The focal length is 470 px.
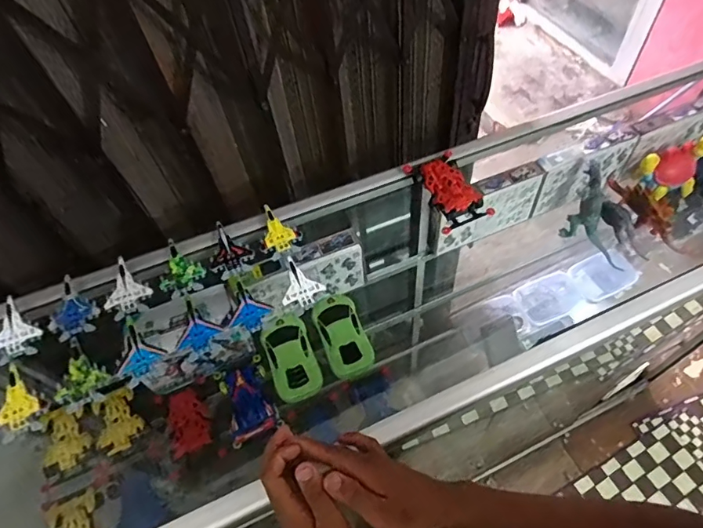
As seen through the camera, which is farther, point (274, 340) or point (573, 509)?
point (274, 340)

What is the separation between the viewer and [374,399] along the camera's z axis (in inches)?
31.52

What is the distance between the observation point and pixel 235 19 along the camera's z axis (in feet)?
2.26

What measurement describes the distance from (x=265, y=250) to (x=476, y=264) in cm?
143.0

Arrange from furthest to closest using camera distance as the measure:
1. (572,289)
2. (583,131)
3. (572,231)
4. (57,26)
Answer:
(583,131), (572,289), (572,231), (57,26)

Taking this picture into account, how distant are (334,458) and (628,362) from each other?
62.42 inches

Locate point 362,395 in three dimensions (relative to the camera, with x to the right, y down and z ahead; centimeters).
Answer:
(2.1, 22.5, 80.9)

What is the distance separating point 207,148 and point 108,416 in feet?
1.60

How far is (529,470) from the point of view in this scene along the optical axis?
1.51 m

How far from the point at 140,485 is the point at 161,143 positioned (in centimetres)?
58.2

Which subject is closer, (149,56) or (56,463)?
(149,56)

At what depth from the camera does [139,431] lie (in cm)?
81.1

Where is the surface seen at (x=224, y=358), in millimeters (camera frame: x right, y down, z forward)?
(-217, 165, 845)

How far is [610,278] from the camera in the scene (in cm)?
139.2

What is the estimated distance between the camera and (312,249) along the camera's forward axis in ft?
2.73

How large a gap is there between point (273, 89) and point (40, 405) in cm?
65.4

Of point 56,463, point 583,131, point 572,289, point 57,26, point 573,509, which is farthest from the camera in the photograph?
point 583,131

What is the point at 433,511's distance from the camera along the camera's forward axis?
1.491 feet

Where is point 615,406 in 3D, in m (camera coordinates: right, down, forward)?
(0.923, 0.498, 1.554)

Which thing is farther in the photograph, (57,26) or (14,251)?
(14,251)

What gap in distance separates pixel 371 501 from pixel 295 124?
769 millimetres

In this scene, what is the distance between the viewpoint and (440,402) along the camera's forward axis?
1.936 ft

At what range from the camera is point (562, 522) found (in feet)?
1.41
